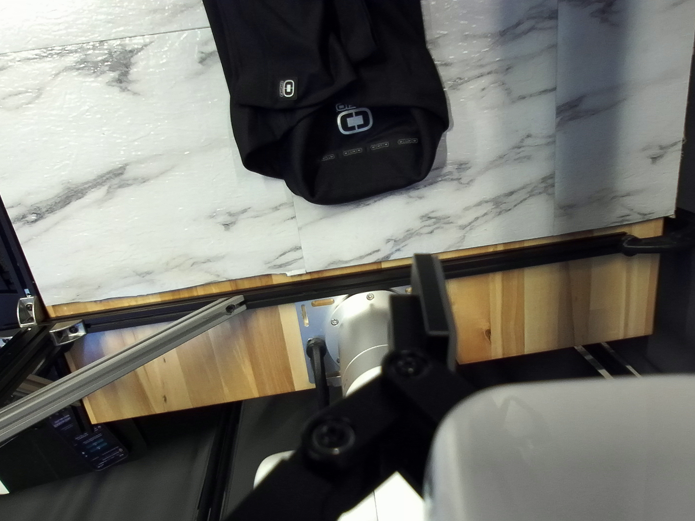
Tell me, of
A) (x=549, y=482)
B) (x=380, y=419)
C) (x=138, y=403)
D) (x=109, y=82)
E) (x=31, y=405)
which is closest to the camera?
(x=549, y=482)

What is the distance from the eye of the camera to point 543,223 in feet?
1.993

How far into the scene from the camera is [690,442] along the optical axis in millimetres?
65

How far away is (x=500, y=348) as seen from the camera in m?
0.676

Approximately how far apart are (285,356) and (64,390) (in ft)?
0.851

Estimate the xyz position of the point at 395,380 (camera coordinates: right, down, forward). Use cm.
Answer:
(0.9, 2.3, 9.8)

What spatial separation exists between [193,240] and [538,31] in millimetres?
439

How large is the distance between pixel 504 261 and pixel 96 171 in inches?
18.67

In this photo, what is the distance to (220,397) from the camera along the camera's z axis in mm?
681

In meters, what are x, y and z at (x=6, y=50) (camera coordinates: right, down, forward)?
(-0.330, -0.204, 0.509)

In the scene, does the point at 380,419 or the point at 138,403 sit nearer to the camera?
the point at 380,419

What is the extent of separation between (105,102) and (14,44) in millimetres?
92

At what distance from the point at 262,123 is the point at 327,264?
18.1cm

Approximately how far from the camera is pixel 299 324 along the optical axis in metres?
0.643

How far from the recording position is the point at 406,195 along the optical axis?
0.585 m

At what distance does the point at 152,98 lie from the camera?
53.2cm

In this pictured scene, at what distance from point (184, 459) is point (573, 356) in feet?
2.780

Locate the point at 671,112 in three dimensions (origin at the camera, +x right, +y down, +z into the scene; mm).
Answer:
(369, -168, 565)

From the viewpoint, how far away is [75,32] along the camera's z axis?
50.6 cm

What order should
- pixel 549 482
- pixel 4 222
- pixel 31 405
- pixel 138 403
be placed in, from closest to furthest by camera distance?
pixel 549 482, pixel 31 405, pixel 4 222, pixel 138 403

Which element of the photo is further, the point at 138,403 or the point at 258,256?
the point at 138,403

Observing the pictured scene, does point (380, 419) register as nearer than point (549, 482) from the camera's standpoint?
No

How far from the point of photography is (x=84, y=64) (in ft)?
1.696
